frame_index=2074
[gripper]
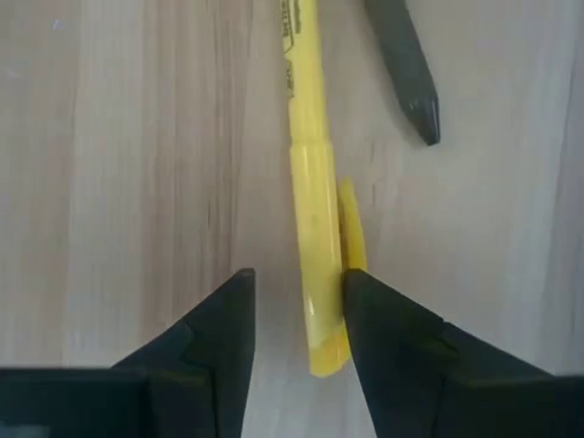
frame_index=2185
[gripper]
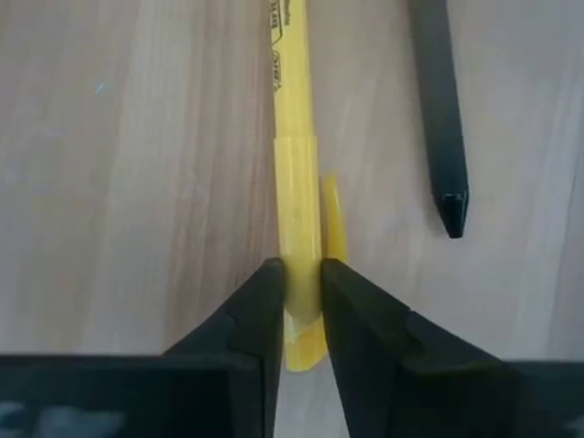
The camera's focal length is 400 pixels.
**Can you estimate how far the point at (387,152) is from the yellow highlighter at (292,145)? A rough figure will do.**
0.03 meters or so.

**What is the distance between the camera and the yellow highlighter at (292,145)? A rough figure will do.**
The depth is 0.10 meters.

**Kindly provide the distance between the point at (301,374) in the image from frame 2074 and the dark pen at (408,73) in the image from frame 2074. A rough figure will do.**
0.08 meters

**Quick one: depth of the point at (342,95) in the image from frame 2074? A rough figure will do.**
The depth is 0.10 meters.

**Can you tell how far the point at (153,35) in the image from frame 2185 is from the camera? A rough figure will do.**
I'd say 0.10 meters.

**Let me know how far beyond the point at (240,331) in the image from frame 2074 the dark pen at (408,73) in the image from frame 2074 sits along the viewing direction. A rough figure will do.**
It's 0.03 meters deeper.

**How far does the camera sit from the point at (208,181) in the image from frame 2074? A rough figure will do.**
The camera is 0.10 meters from the point at (208,181) in the image from frame 2074.

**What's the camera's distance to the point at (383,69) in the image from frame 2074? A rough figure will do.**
I'd say 0.10 meters.

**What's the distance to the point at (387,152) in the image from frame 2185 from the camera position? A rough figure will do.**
The depth is 0.12 meters.

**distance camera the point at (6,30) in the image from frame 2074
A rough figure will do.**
It's roughly 0.09 meters from the lens.

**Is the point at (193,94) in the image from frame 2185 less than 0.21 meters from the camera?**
Yes.

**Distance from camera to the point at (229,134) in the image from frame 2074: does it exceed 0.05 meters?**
Yes.

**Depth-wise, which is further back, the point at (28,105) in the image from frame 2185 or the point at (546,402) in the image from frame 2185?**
The point at (28,105) in the image from frame 2185 lies farther out.

